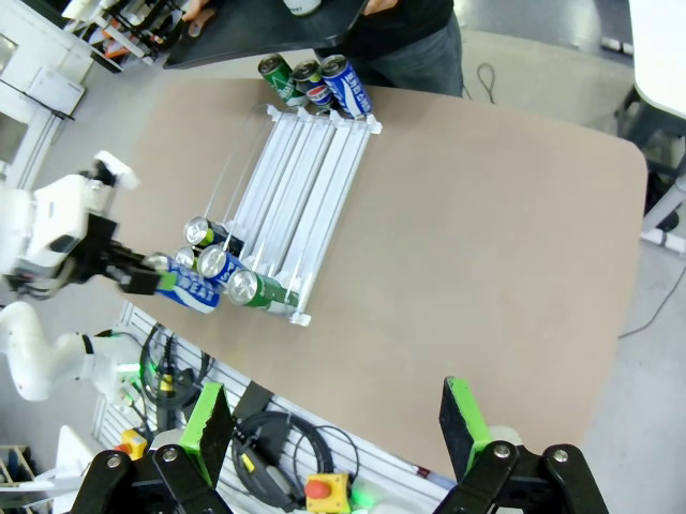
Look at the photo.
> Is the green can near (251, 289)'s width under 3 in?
yes
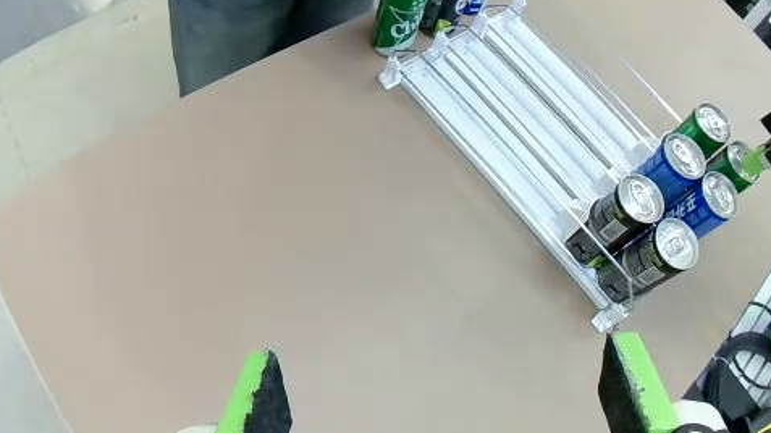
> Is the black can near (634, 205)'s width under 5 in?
yes
